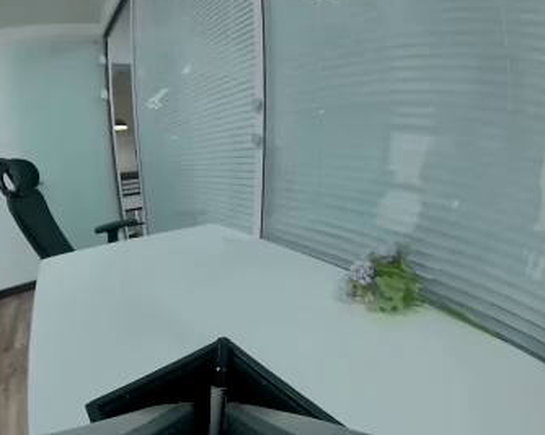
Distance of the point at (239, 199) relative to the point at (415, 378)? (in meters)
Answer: 0.673 meters
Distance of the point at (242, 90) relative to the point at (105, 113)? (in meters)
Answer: 1.911 meters
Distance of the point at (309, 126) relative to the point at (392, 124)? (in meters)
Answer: 0.193 meters
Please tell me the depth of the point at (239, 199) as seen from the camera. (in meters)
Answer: 0.804 meters
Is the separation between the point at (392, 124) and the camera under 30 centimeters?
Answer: no
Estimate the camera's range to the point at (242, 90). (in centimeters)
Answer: 72.7 centimeters
